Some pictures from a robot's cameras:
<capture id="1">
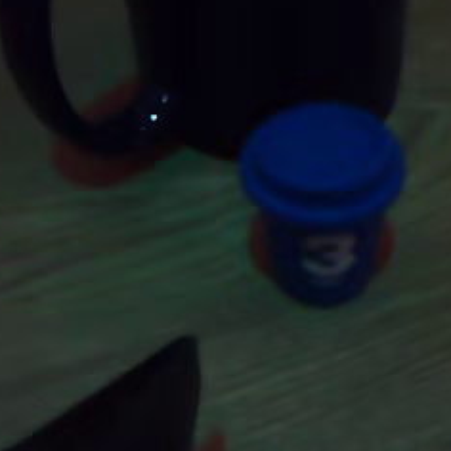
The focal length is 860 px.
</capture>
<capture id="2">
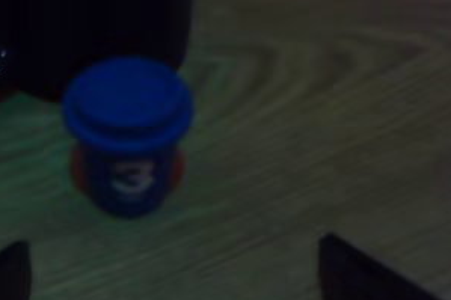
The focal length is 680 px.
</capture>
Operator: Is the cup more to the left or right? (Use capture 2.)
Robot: Left
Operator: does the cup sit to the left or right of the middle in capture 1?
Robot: Right
